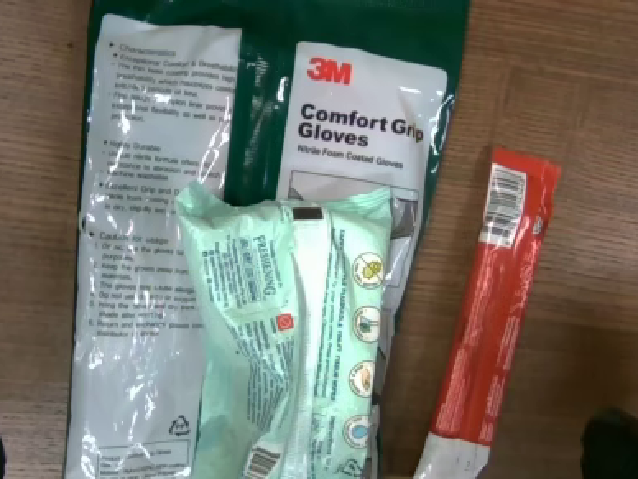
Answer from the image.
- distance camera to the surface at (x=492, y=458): 9.6 inches
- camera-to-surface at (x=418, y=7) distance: 8.2 inches
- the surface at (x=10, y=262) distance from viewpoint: 8.0 inches
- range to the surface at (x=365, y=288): 7.4 inches
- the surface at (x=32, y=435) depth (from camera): 3.3 inches
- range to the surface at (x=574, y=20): 9.0 inches
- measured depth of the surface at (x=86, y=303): 7.5 inches
